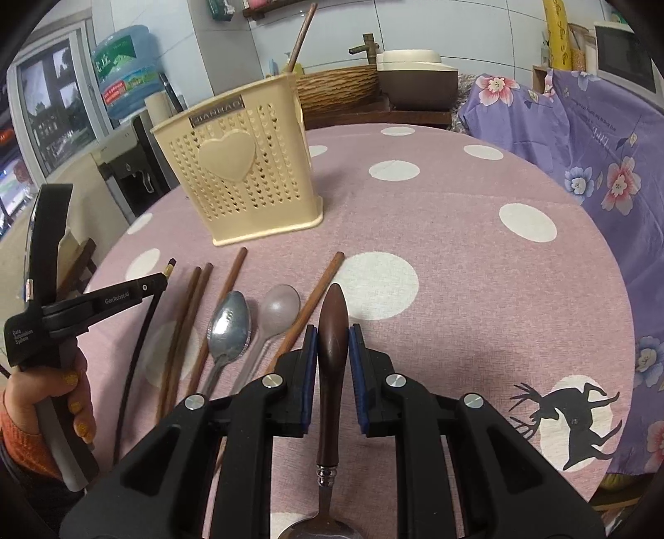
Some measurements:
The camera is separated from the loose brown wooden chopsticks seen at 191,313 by 20.3 cm.
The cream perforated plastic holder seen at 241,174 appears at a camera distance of 21.5 cm.
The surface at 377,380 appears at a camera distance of 7.8 cm.
